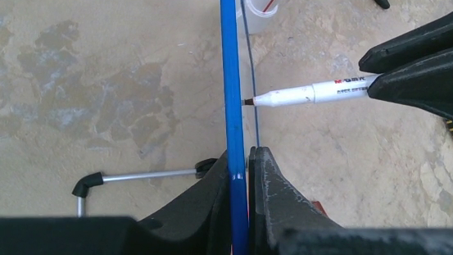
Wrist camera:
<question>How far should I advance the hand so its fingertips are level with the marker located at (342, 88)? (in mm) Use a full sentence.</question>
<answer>The approach depth from the fingertips to the marker located at (342, 88) is about 31mm.</answer>
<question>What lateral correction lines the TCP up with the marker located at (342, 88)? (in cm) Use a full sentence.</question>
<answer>The left-right offset of the marker located at (342, 88) with respect to the end effector is 4.3cm to the right.</answer>
